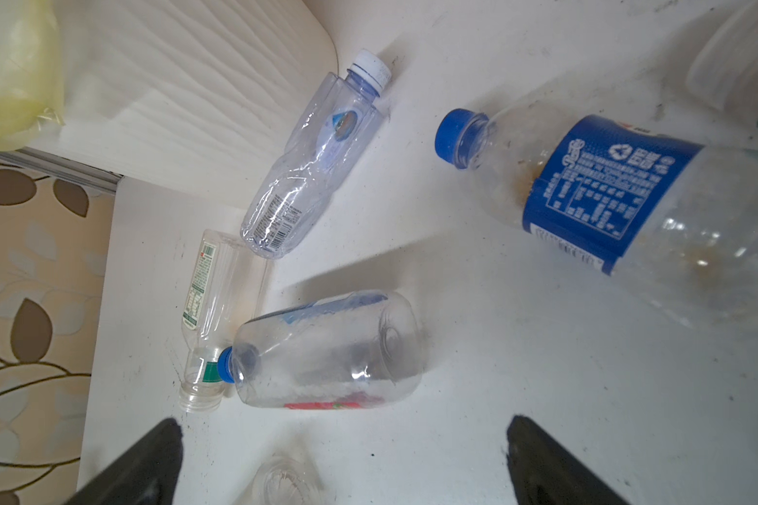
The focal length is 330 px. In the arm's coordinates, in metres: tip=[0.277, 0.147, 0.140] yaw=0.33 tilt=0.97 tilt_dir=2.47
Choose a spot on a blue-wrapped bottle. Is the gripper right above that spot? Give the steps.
Blue-wrapped bottle: pixel (614, 193)
Going straight down, the gripper lands at: (483, 401)
Error right in the image ≈ 0.076 m
Error up in the image ≈ 0.079 m
Image right, in the arm's axes = (cos(yaw), sin(yaw)) = (cos(0.33), sin(0.33)) = (0.946, 0.324)
Image up, in the arm's axes = (-sin(yaw), cos(yaw)) = (-0.324, 0.946)
Move = error right × image right + error up × image up = 0.076 × (0.946, 0.324) + 0.079 × (-0.324, 0.946) = (0.046, 0.099) m
New position = tip + move = (0.277, 0.147) + (0.046, 0.099) = (0.323, 0.246) m
Distance to move = √(0.046² + 0.099²) = 0.109 m
Lined up (within 0.02 m)? 0.109 ≥ 0.02, so no
